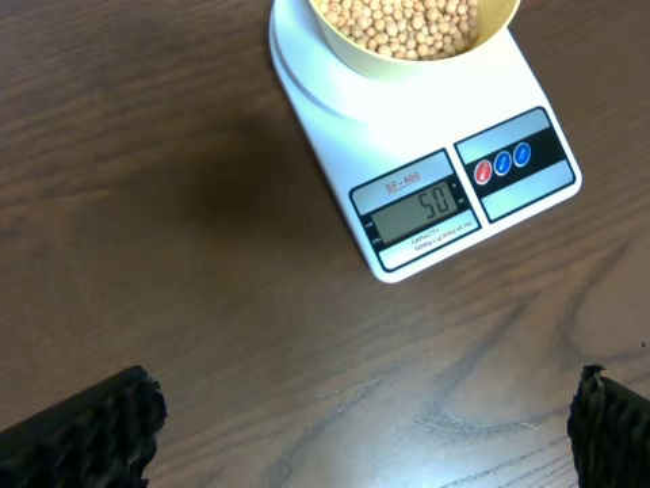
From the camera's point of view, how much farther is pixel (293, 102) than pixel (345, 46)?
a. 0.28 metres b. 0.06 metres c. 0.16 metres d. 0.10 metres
b.
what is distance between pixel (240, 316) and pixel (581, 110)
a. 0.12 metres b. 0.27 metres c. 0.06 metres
b.
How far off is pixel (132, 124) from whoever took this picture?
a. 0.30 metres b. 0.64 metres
a.
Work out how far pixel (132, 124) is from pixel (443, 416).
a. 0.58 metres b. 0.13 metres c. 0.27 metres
c.
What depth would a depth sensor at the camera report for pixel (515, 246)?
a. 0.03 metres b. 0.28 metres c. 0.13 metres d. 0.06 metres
b.
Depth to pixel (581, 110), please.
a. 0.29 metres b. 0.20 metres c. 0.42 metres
a.
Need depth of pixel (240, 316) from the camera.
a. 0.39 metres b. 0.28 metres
b.
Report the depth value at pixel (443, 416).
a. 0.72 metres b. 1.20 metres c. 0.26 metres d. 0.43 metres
c.
